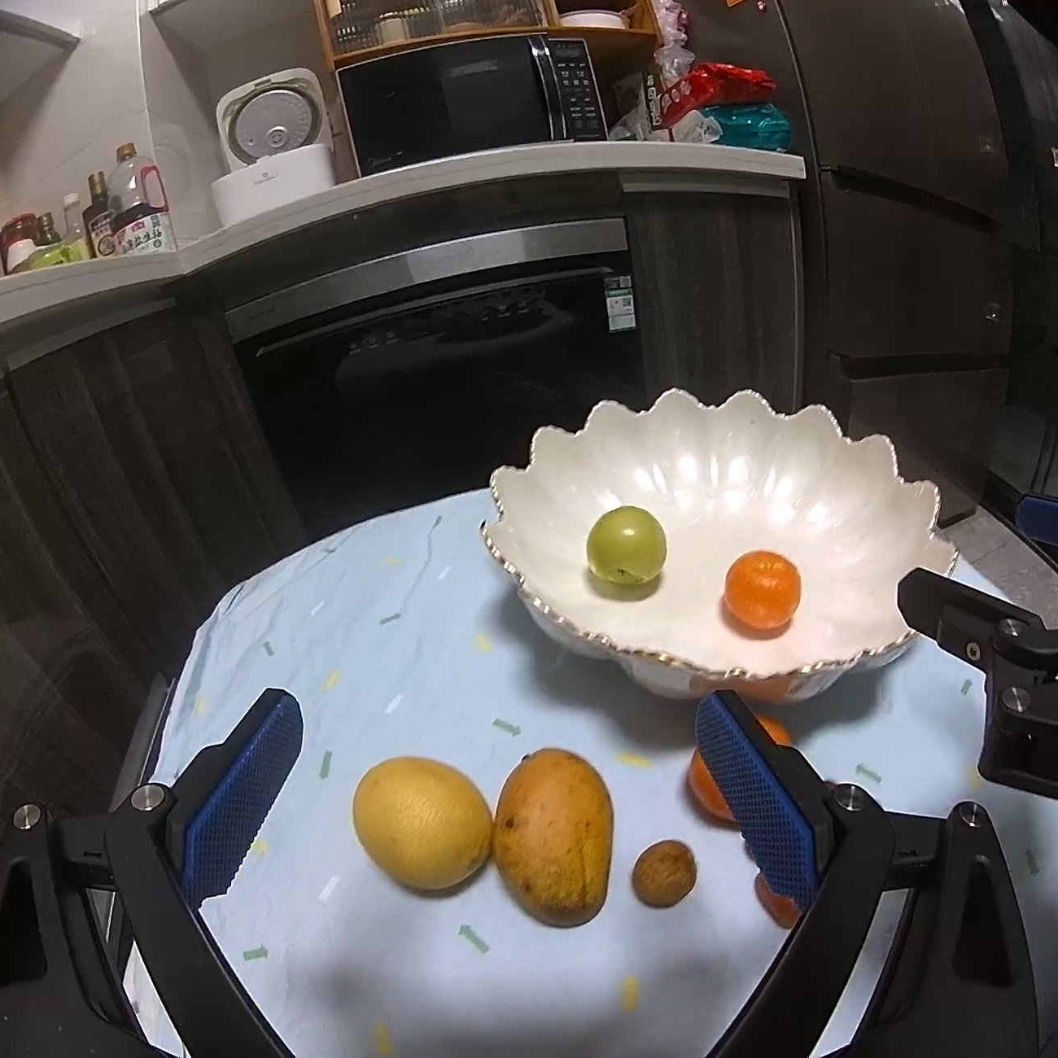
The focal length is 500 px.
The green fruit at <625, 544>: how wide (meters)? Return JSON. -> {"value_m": 0.048}
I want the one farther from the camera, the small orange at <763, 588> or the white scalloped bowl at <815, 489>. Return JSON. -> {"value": "white scalloped bowl"}
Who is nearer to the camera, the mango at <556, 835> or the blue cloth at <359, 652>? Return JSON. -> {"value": "mango"}
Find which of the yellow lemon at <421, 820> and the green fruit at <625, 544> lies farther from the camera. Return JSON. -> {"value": "green fruit"}
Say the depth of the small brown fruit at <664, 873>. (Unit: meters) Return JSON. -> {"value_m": 0.150}
